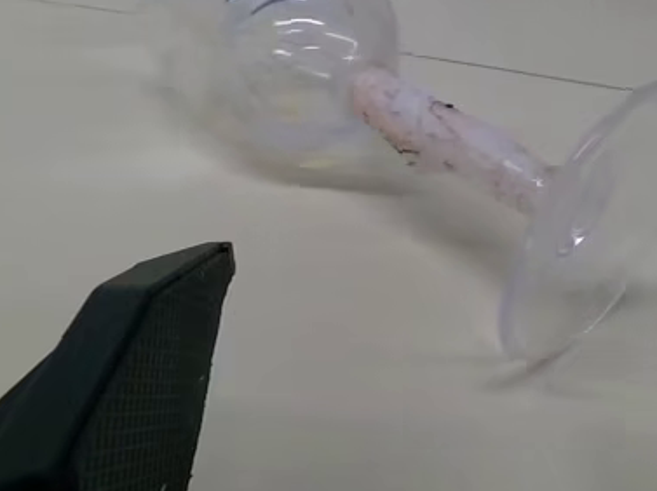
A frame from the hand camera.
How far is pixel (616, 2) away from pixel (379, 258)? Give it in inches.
14.4 inches or so.

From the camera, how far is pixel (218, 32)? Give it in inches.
It's about 8.6 inches away.

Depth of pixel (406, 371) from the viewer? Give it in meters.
That's 0.157 meters.

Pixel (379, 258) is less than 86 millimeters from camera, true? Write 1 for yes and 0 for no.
0

